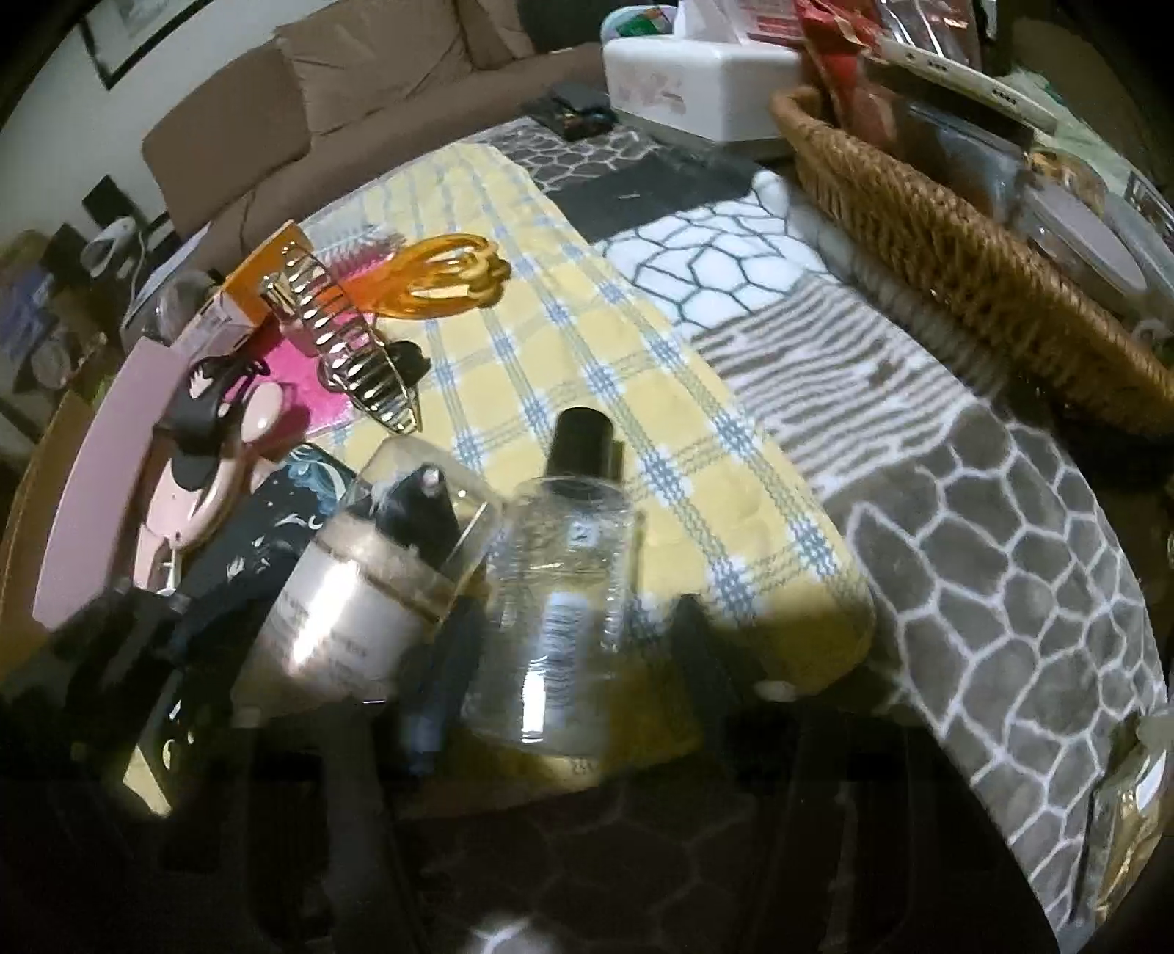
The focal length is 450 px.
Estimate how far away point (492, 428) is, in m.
0.173
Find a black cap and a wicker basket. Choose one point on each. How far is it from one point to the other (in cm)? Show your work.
Black cap: pixel (580, 448), depth ≈ 13.2 cm
Wicker basket: pixel (874, 194), depth ≈ 11.8 cm
Gap in the image plane ≈ 15.3 cm
Depth gap = 13.2 − 11.8 = 1.4 cm
Distance = √(gap in the image plane² + depth gap²) = √(15.3² + 1.4²) = 15.4 cm
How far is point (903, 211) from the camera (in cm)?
10.9
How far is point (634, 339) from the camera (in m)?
0.179
